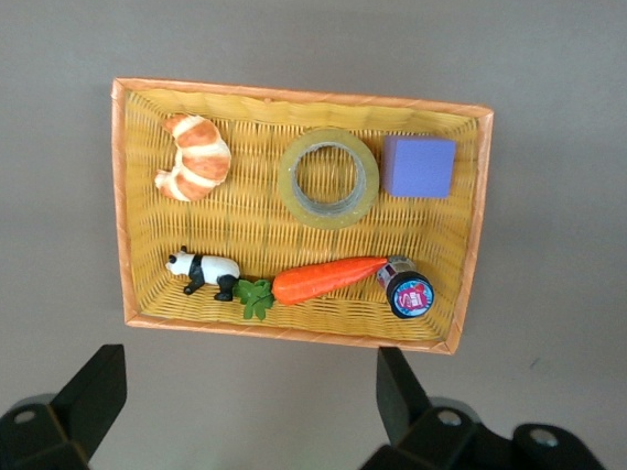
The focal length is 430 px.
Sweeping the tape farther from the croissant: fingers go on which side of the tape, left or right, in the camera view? Left.
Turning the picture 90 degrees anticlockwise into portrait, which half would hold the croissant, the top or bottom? Bottom.
